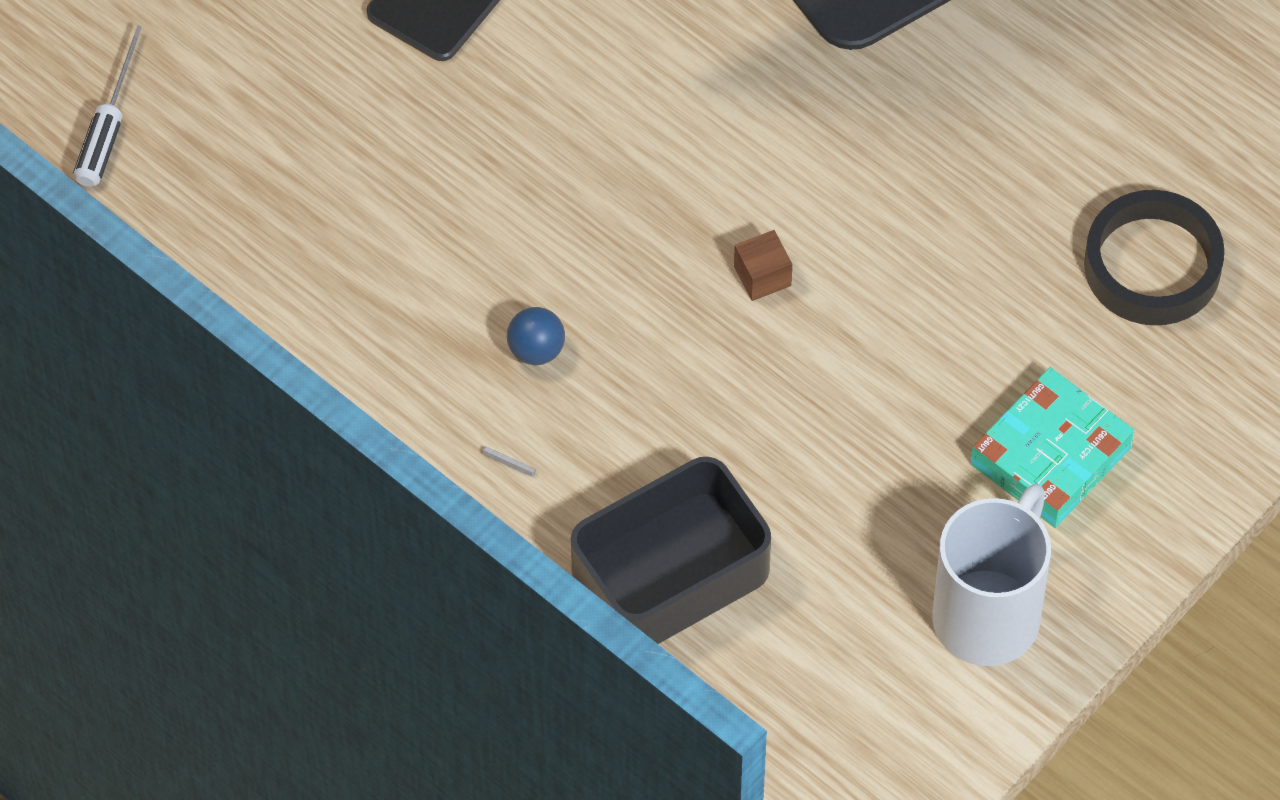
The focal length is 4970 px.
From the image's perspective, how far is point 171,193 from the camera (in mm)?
3457

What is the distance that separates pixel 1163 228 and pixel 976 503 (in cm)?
32.1

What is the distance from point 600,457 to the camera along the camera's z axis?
3.36m

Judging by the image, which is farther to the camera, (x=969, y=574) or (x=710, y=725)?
(x=969, y=574)

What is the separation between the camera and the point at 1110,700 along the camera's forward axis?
12.896 feet

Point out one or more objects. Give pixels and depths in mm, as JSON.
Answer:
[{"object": "mug", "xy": [992, 579], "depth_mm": 3306}, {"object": "box", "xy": [1053, 445], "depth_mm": 3329}]

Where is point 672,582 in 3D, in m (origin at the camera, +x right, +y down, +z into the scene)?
(0.022, 0.121, 3.307)

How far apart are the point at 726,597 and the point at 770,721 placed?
90mm

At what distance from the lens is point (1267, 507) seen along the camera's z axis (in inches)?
131.37

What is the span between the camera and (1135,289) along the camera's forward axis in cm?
341.8

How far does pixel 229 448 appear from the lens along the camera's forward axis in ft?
9.53

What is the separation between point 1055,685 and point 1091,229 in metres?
0.34

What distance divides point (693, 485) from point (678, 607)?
0.335 ft

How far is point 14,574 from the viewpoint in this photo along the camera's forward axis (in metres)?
3.42

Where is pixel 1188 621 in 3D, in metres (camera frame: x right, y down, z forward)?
(0.437, 0.177, 3.964)

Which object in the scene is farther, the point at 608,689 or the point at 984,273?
the point at 984,273

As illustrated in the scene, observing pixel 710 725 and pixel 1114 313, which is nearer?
pixel 710 725

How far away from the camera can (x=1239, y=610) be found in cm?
396.9
